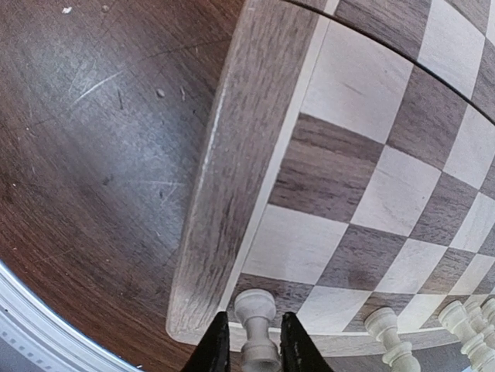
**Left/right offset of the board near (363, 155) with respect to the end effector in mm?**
Right 34 mm.

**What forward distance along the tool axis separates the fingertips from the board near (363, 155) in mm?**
About 12 mm.

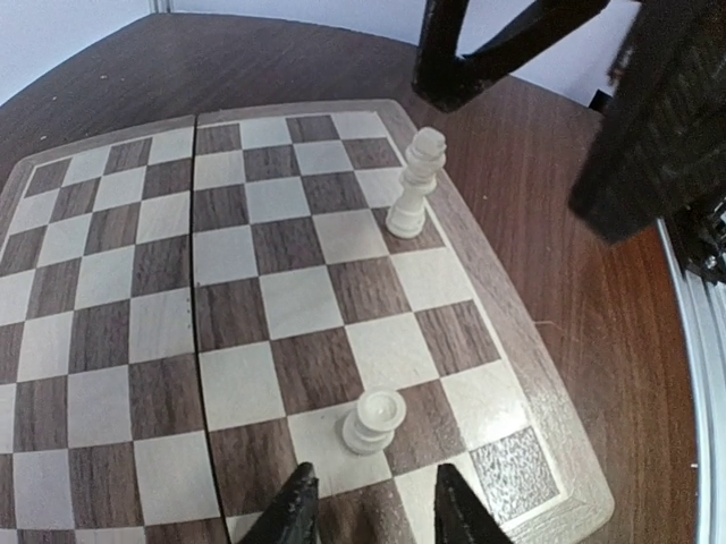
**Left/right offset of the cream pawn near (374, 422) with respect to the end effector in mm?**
Left 1 mm.

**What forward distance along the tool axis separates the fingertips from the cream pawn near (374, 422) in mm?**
About 14 mm.

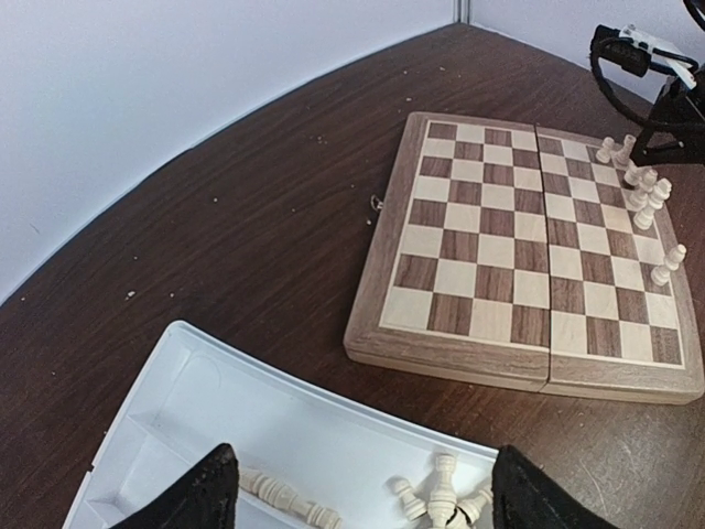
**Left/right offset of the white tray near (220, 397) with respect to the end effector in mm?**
Left 111 mm.

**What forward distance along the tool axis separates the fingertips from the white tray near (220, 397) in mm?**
About 134 mm.

